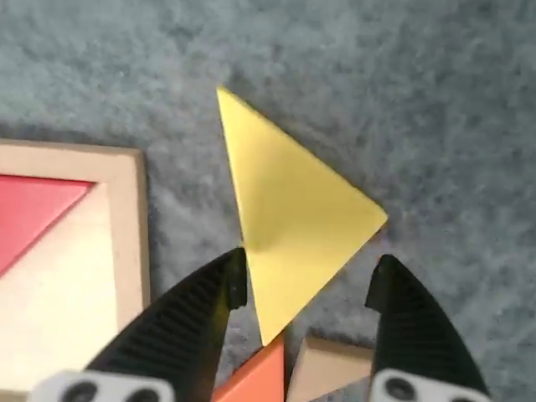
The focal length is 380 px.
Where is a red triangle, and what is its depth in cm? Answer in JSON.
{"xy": [34, 203], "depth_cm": 12.1}
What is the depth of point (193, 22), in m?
0.111
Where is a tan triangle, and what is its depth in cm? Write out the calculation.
Location: (328, 366)
Edges: (294, 368), (356, 381)
Apparent size = √((356 - 294)² + (381 - 368)²) = 63 px
True size ≈ 2.4 cm
Depth = focal length × true size / apparent size = 380 × 2.4 / 63 = 14.5 cm
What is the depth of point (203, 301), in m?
0.098
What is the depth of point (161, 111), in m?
0.120
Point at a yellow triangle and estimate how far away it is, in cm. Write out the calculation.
Location: (306, 221)
Edges: (239, 217), (363, 194)
Apparent size = √((363 - 239)² + (217 - 194)²) = 126 px
True size ≈ 4.1 cm
Depth = focal length × true size / apparent size = 380 × 4.1 / 126 = 12.4 cm
